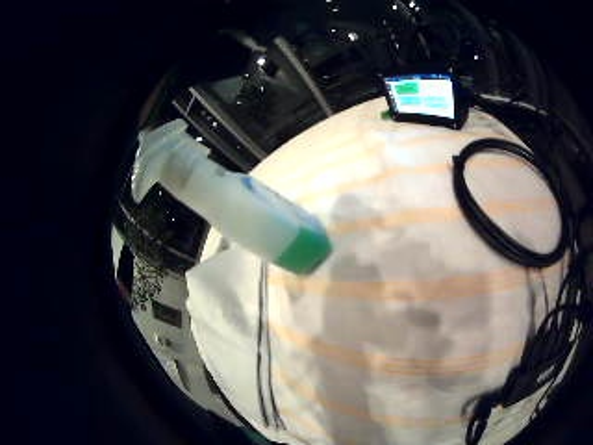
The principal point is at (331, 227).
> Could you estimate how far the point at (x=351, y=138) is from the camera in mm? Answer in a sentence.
Its depth is about 241 mm.
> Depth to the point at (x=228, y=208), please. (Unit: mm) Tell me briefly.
Looks like 94 mm.
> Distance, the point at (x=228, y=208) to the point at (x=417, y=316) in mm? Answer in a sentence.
It's about 170 mm.
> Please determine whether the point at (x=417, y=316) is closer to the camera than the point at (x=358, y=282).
Yes.
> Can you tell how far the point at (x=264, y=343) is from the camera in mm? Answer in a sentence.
It's about 135 mm away.
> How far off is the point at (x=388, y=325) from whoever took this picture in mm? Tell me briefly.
Somewhere near 94 mm.
